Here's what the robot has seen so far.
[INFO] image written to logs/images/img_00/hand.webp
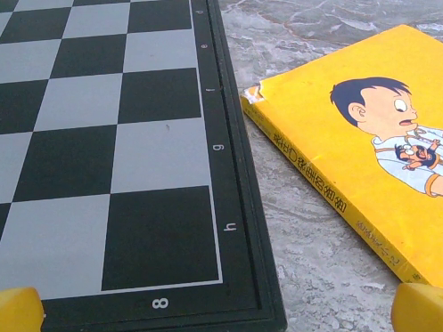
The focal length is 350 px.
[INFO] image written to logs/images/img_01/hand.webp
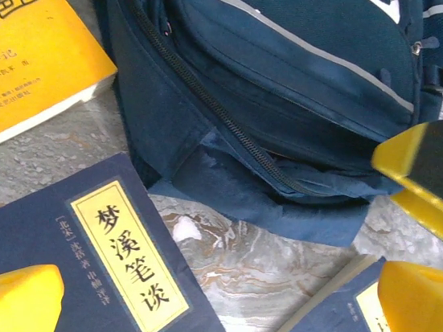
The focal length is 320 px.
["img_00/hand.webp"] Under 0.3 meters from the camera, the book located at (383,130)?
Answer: yes
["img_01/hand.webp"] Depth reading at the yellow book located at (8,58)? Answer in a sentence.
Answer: The yellow book located at (8,58) is at a depth of 0.178 meters.
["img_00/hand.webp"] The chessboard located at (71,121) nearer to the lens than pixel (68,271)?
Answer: no
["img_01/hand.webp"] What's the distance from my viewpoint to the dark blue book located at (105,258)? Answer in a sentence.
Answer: The picture puts the dark blue book located at (105,258) at a depth of 0.179 meters.
